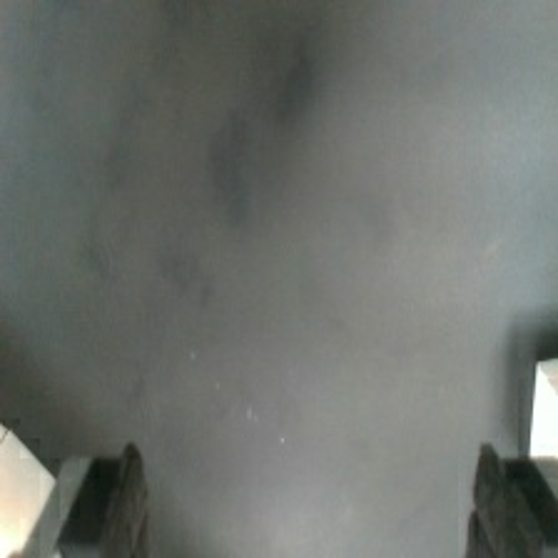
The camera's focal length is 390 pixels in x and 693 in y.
Operator: how far away is the point at (175, 327) from the camera in this shot
Give it in inches.
Robot: 6.1
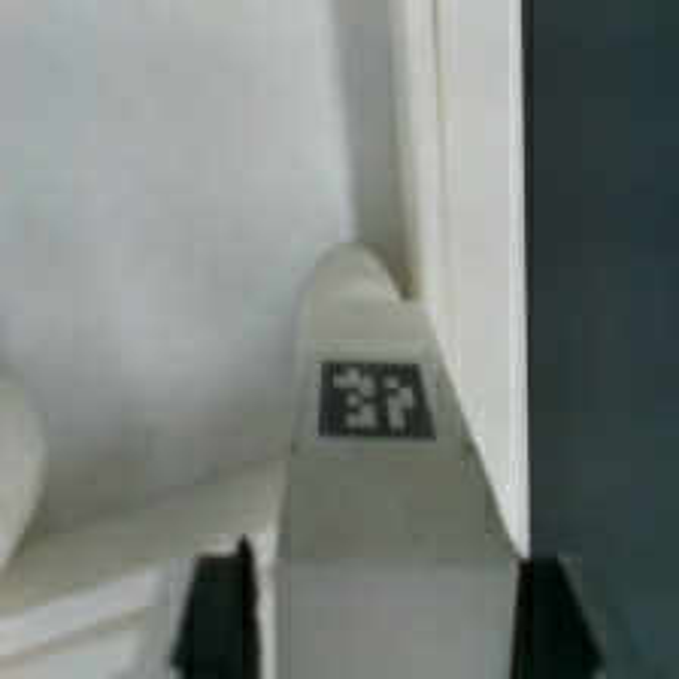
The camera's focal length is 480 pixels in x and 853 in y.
Operator: how far away is the point at (13, 625) from the camera in this shot
Give it in inches.
Robot: 5.3
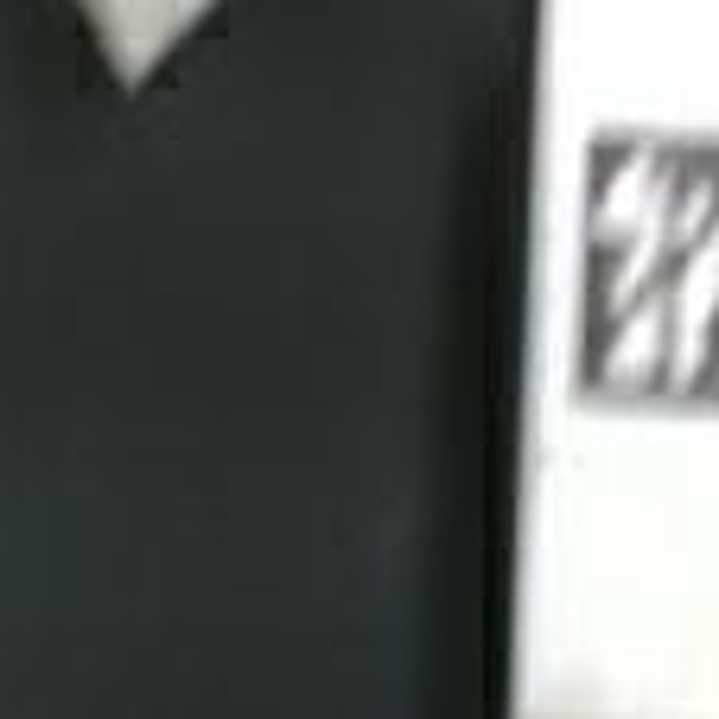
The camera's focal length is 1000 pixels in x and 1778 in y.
Operator: how far away is the point at (130, 709) from the camera in this shot
Give it in inches.
Robot: 6.0
